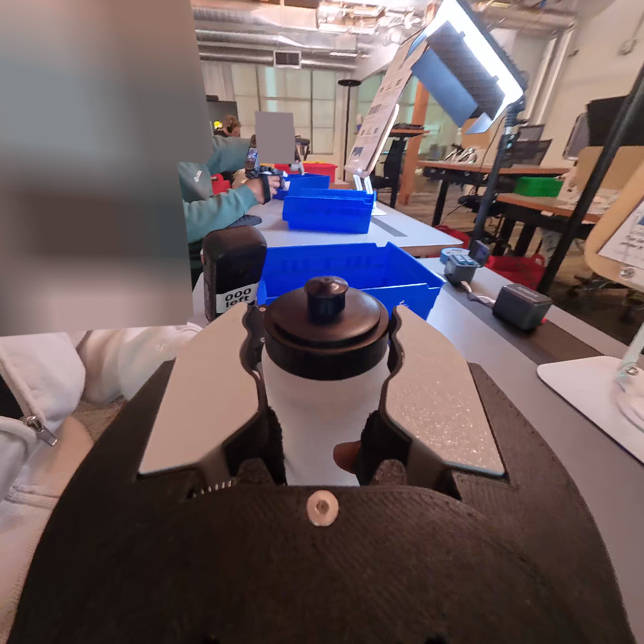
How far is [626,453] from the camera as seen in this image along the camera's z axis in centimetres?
29.8

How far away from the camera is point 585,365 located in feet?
1.353

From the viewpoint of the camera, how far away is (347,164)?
117.6 cm

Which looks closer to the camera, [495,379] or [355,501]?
[355,501]

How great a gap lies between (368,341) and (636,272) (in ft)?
1.262

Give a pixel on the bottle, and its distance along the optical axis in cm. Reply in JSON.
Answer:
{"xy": [320, 418], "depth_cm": 13.5}

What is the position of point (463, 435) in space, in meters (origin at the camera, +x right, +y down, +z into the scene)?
(0.035, 0.028, 0.068)

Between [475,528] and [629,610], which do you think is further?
[629,610]

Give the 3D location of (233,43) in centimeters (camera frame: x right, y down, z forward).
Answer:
(-162.0, -511.1, 495.1)

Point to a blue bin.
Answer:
(348, 275)

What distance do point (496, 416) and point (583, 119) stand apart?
335.7cm

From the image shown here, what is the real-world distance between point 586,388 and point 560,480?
0.446 meters

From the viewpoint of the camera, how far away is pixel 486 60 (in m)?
0.616

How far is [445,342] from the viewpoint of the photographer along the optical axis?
0.100 m

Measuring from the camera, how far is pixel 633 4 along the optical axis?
3312 mm

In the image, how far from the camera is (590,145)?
4.684ft

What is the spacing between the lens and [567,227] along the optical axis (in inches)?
49.96

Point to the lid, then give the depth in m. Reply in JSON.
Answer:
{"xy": [324, 334], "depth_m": 0.121}

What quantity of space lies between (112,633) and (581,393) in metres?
0.502

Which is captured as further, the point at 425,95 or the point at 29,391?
the point at 425,95
